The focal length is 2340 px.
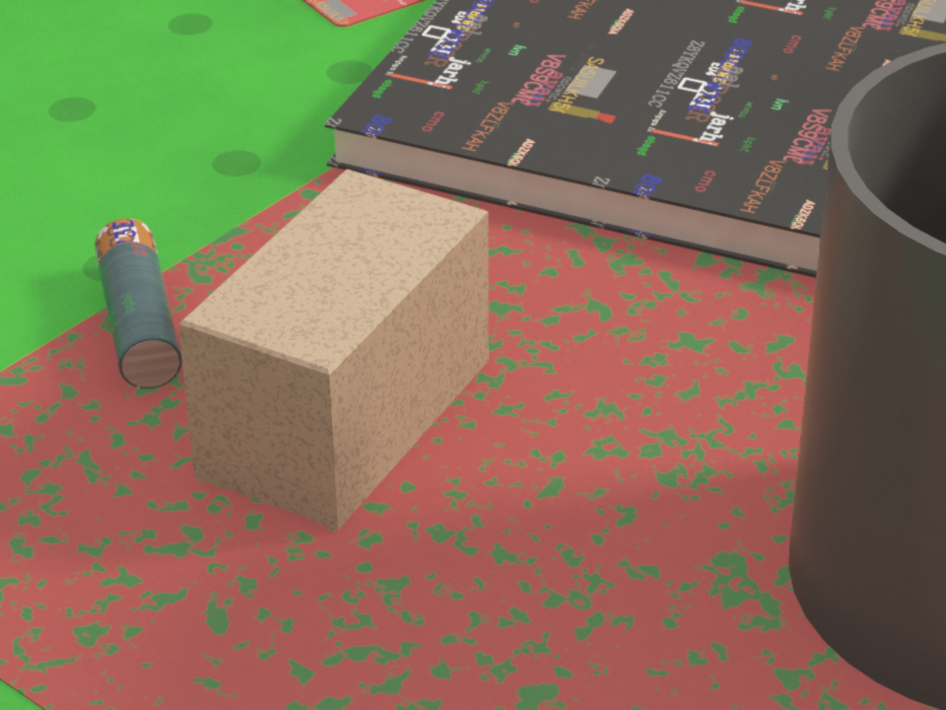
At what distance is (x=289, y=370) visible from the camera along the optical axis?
471 millimetres

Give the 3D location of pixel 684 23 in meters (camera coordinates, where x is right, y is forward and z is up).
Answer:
(0.058, 0.638, 0.090)

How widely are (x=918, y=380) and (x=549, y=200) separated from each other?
0.19 metres

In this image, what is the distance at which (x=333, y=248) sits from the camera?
1.642 feet

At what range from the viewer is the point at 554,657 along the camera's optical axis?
18.17 inches

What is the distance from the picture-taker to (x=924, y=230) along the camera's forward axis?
1.549ft

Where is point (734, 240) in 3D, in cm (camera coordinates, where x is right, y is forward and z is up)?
(6.4, 56.9, 2.8)

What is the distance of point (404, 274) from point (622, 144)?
116 mm

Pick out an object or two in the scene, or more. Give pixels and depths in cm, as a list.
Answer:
- battery (137, 304): 53.3 cm

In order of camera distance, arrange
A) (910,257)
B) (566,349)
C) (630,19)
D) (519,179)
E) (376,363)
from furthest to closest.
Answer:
(630,19)
(519,179)
(566,349)
(376,363)
(910,257)

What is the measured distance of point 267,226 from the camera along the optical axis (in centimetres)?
58.3

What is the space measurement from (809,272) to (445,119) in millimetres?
103

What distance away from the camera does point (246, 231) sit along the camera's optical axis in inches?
22.90

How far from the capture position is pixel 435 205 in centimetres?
51.3

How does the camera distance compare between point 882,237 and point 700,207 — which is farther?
point 700,207

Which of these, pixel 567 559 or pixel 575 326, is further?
pixel 575 326

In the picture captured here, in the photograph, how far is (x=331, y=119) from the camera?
59.9 centimetres

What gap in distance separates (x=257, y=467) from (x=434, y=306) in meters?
0.05
